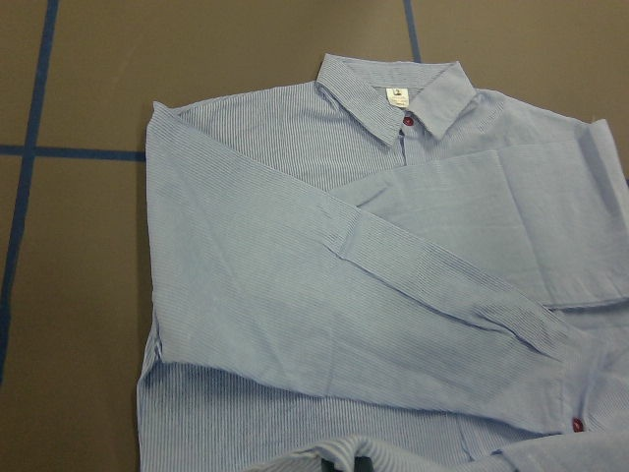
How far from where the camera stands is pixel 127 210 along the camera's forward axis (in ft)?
1.339

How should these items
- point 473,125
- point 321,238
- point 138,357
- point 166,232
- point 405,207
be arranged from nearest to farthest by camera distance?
point 138,357
point 166,232
point 321,238
point 405,207
point 473,125

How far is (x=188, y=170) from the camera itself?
1.411ft

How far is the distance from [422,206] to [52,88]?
0.376m

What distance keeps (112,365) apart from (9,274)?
0.112 metres

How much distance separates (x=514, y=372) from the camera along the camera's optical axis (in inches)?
17.29

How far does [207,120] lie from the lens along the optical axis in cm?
45.4

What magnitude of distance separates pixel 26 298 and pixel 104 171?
4.97 inches

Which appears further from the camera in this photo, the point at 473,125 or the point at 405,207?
the point at 473,125

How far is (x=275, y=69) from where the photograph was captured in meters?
0.495

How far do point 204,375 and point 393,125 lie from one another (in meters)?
0.320

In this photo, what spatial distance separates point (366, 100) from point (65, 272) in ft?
1.128

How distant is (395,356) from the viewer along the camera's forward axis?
41.5 cm

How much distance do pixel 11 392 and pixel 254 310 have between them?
0.193 m

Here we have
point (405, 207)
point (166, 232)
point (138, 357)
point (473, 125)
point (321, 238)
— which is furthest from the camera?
point (473, 125)

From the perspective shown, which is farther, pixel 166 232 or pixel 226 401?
pixel 166 232

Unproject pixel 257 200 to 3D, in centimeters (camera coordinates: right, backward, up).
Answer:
(-5.4, -43.4, 3.7)

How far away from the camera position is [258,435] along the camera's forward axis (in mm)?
371

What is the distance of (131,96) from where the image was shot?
445 millimetres

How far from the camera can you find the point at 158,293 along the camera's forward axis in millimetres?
387

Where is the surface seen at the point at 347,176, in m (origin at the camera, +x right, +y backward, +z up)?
(0.033, -0.464, 0.063)

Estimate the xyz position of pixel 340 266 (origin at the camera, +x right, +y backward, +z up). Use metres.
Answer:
(0.024, -0.430, -0.027)

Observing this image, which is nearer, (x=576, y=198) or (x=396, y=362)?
(x=396, y=362)
